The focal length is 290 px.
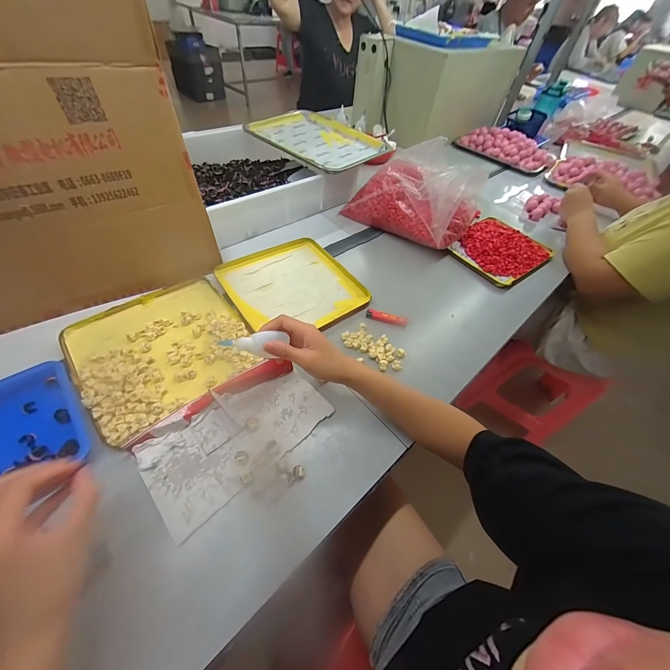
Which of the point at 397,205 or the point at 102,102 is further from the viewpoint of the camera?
the point at 397,205

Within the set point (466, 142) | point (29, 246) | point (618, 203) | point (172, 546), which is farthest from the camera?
point (466, 142)

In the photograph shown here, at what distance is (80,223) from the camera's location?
1.422ft

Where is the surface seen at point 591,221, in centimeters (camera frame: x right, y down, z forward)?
(63.8, -28.2, 71.1)

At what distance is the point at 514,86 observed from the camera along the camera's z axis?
3.822 ft

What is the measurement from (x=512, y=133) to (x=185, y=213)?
4.004 feet

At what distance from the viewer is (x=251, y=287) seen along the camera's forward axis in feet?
1.852

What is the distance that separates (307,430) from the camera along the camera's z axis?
1.327ft

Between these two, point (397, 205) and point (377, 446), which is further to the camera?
point (397, 205)

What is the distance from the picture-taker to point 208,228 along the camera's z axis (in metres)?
0.541

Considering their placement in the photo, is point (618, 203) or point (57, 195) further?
point (618, 203)

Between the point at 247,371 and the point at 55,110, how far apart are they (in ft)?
1.331

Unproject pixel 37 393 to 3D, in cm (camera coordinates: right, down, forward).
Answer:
(-44.5, 8.7, 42.7)

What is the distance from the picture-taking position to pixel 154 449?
0.366 m

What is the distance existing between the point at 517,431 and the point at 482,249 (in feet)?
2.634

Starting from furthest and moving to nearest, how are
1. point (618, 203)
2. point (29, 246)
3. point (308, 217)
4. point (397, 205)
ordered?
point (618, 203), point (308, 217), point (397, 205), point (29, 246)

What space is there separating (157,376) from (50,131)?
0.341 meters

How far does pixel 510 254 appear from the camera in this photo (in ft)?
2.260

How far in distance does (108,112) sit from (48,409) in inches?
17.03

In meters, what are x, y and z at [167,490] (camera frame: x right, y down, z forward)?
(-0.201, 0.187, 0.343)

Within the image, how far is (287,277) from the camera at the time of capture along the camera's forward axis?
1.965ft

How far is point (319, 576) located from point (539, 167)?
1.376 metres

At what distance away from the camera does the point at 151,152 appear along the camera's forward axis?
17.18 inches
